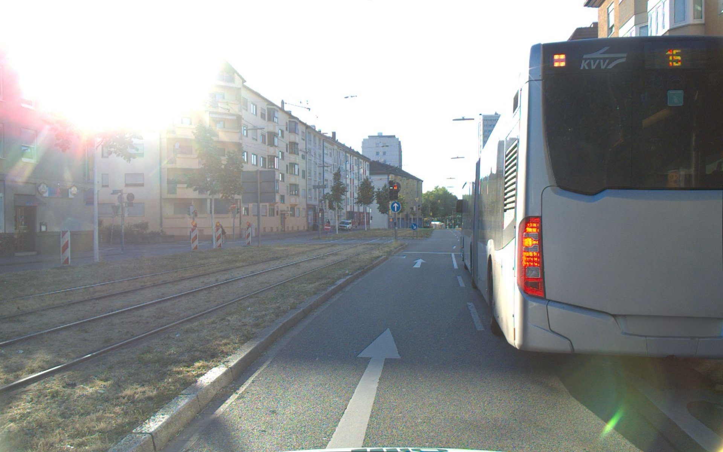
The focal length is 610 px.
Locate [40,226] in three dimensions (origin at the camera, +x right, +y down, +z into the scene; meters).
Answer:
(-17.60, 0.23, 32.74)

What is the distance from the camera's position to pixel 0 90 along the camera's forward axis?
98.7 feet

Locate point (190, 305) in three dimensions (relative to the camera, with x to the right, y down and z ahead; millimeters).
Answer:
(-3212, 1434, 11036)

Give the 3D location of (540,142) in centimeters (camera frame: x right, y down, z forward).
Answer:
(150, -65, 526)

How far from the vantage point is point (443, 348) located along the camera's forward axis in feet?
24.4

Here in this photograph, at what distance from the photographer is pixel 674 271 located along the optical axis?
5.08 meters

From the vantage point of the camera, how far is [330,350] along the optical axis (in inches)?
289

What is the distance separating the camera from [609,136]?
5.15 m

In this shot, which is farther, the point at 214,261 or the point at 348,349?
the point at 214,261

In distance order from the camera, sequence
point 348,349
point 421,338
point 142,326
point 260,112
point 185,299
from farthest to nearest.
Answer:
point 260,112, point 185,299, point 142,326, point 421,338, point 348,349

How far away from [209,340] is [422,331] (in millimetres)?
2922

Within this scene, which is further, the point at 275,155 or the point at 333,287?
the point at 275,155

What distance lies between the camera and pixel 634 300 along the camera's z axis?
5.11m

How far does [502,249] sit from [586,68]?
261 cm

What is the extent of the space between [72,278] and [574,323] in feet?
49.9

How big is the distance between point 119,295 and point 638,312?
1090 centimetres

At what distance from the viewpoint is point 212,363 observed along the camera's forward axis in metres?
6.20

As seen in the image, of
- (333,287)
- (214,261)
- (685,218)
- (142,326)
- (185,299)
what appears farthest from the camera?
(214,261)

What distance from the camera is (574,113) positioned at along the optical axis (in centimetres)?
518

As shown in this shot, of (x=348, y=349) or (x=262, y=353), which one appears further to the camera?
(x=348, y=349)

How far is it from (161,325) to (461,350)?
4.45 metres

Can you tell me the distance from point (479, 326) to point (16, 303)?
876 cm

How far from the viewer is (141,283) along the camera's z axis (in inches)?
610
